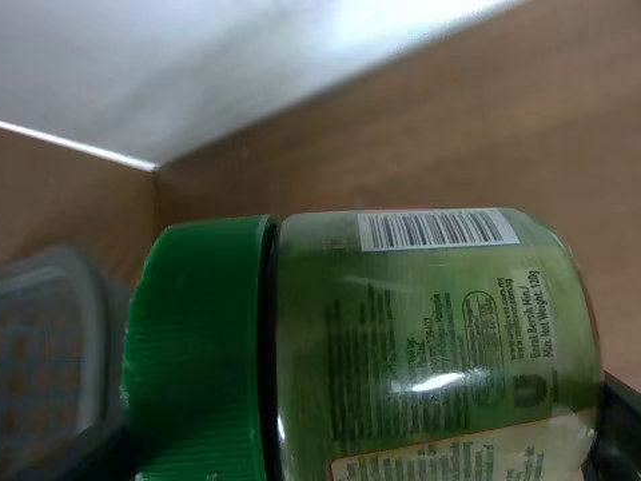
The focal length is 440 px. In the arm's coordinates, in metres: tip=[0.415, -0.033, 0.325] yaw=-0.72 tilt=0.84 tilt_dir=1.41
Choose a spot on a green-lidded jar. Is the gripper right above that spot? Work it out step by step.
Green-lidded jar: pixel (414, 360)
Going straight down, the gripper lands at: (382, 395)
Offset right in the picture ≈ 0.019 m
Offset up in the picture ≈ 0.009 m
Picture right, in the arm's axes = (cos(yaw), sin(yaw)) = (cos(-0.72), sin(-0.72)) = (0.752, -0.659)
Picture up, in the arm's axes = (-sin(yaw), cos(yaw)) = (0.659, 0.752)
Move = offset right × picture right + offset up × picture up = 0.019 × (0.752, -0.659) + 0.009 × (0.659, 0.752) = (0.020, -0.006) m
Goal = tip + move = (0.415, -0.033) + (0.020, -0.006) = (0.435, -0.039) m
Distance to move = √(0.020² + (-0.006)²) = 0.021 m
Lined up (within 0.02 m)? 0.021 ≥ 0.02, so no
